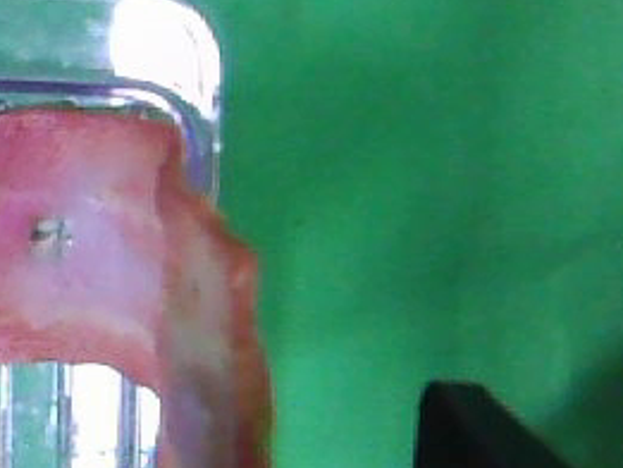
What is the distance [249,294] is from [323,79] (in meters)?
0.081

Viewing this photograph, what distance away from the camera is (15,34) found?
139 millimetres

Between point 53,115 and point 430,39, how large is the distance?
60 millimetres

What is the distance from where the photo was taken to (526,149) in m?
0.187

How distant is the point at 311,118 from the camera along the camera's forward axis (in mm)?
187

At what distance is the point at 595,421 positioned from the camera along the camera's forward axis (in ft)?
0.648

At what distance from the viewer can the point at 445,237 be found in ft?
0.626

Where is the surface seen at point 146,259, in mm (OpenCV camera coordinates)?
(-26, 4, 187)

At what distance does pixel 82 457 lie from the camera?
20.2 centimetres

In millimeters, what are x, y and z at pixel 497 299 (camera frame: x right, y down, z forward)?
(29, 10, 193)

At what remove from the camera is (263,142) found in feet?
0.617

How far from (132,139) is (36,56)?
0.146ft

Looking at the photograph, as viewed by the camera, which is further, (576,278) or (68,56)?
(576,278)

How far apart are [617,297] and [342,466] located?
52 millimetres

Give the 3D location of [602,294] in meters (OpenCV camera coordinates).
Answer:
(0.045, 0.009, 0.192)

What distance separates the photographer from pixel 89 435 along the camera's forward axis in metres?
0.201

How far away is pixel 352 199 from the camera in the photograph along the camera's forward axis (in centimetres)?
19.0

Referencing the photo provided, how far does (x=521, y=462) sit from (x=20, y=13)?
0.078 meters
